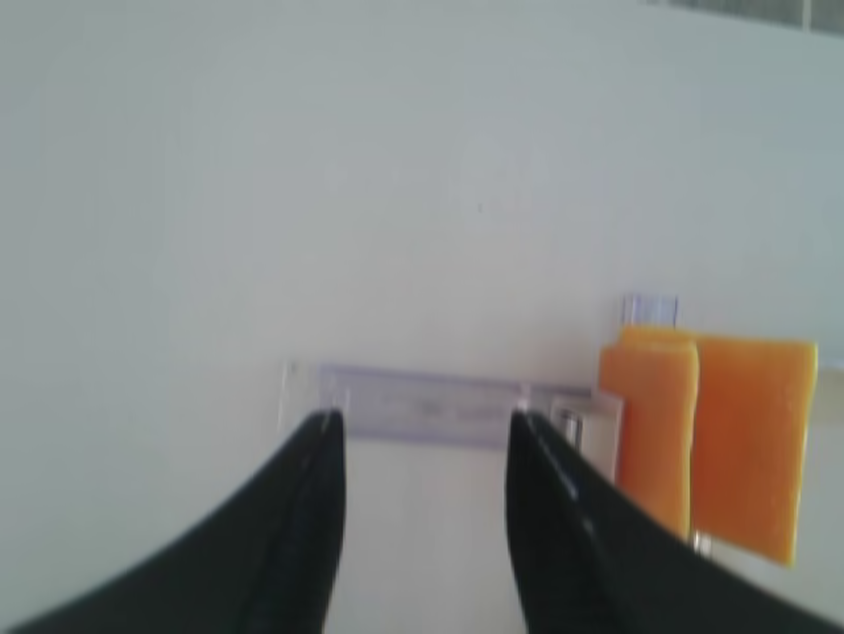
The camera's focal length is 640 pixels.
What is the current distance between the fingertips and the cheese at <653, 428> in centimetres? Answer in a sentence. The cheese at <653, 428> is 16.4 cm away.
